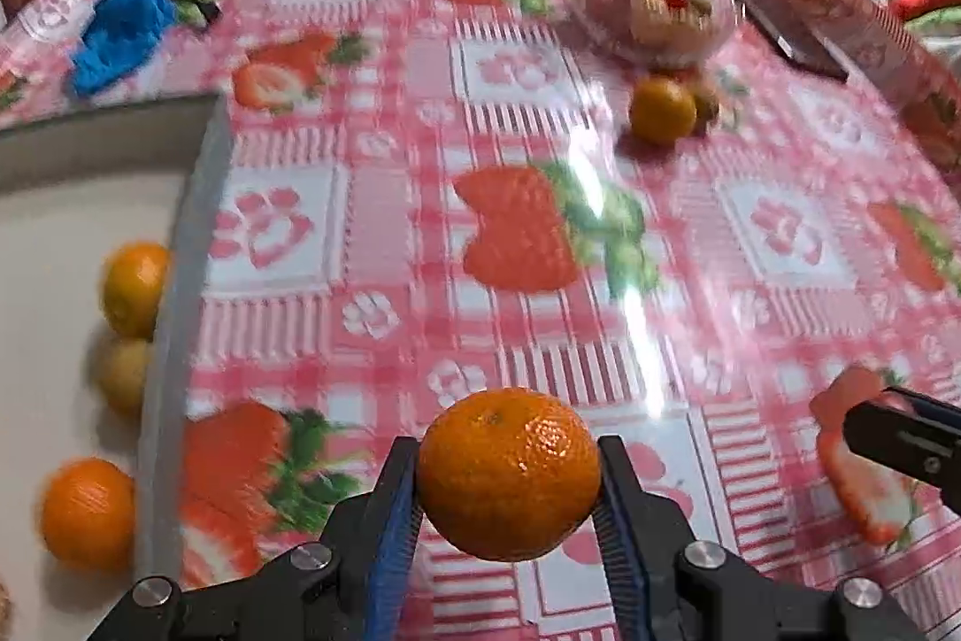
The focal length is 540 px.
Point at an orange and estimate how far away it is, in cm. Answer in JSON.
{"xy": [506, 469], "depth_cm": 9.5}
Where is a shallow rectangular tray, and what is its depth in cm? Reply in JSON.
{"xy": [43, 234], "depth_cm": 18.1}
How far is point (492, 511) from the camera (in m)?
0.093
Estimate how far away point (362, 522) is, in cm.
8.7
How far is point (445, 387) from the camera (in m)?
0.179
